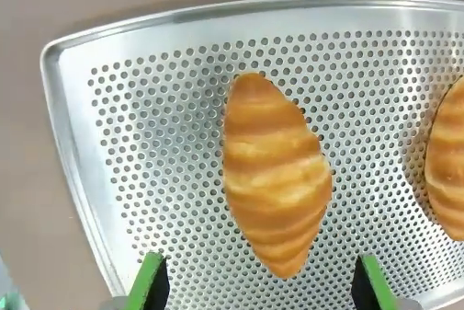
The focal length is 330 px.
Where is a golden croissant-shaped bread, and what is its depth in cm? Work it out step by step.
Position in the image: (277, 176)
Endpoints: (223, 175), (330, 175)
Apparent span = 330 − 223 = 107 px
Physical span ≈ 6.6 cm
Depth = focal length × physical span ÷ apparent span = 330 × 6.6 ÷ 107 = 20.4 cm
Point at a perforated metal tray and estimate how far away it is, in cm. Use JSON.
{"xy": [368, 63], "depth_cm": 21.9}
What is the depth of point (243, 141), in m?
0.190
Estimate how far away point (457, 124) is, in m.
0.215
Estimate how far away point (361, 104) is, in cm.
22.9
